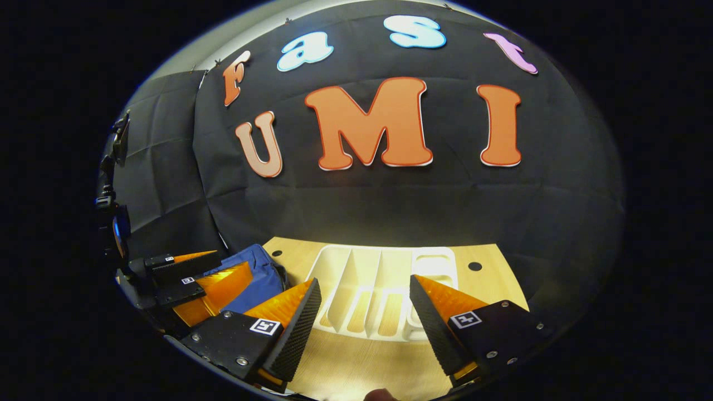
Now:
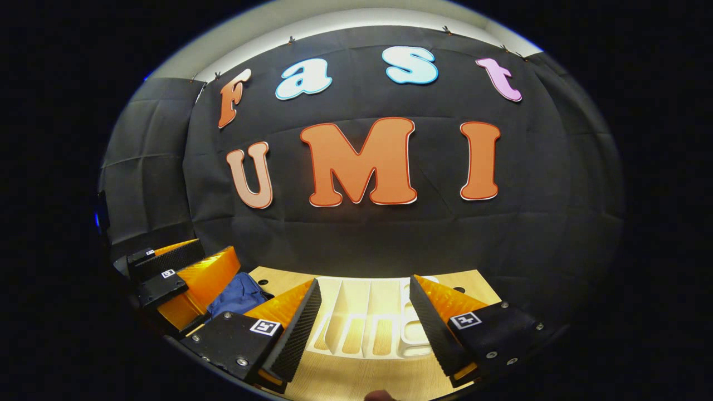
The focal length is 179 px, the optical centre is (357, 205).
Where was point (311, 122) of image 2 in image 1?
[315, 88]
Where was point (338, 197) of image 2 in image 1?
[348, 159]
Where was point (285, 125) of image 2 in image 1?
[289, 93]
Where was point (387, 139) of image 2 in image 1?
[397, 98]
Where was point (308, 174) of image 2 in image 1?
[317, 138]
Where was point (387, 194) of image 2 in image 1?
[400, 155]
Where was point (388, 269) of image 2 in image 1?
[402, 236]
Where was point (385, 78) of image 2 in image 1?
[390, 43]
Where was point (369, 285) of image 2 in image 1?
[380, 255]
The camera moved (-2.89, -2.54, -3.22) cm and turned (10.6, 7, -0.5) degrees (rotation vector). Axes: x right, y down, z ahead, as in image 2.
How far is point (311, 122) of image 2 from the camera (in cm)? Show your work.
In image 1: (315, 88)
Lens distortion: too large to triangulate
Estimated depth ≈ 48.7 cm
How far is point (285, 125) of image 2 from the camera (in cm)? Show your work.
In image 1: (289, 93)
Lens distortion: too large to triangulate
Estimated depth ≈ 50.9 cm
